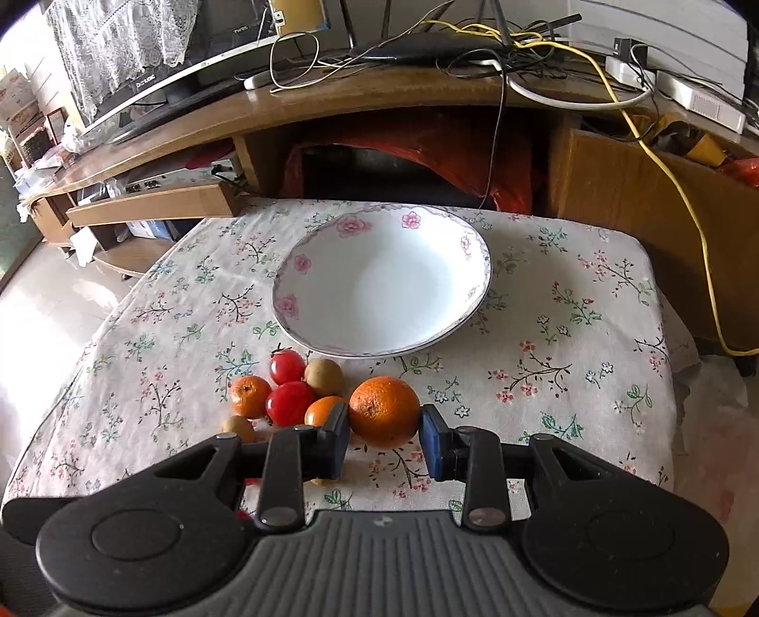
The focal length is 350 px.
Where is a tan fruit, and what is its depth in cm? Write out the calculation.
Position in the image: (322, 373)
Endpoints: (304, 380), (342, 374)
Apparent span = √((342 − 304)² + (380 − 374)²) = 38 px
True span ≈ 2.8 cm
Distance = focal length × true span ÷ apparent span = 350 × 2.8 ÷ 38 = 25.8 cm
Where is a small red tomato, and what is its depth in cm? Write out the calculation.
Position in the image: (288, 401)
Endpoints: (277, 425), (299, 381)
Apparent span = √((299 − 277)² + (425 − 381)²) = 49 px
True span ≈ 3.5 cm
Distance = focal length × true span ÷ apparent span = 350 × 3.5 ÷ 49 = 25.0 cm
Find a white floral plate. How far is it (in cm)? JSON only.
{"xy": [385, 279], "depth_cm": 31.5}
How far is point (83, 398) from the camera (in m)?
0.274
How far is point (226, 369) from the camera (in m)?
0.287
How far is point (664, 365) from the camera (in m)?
0.204
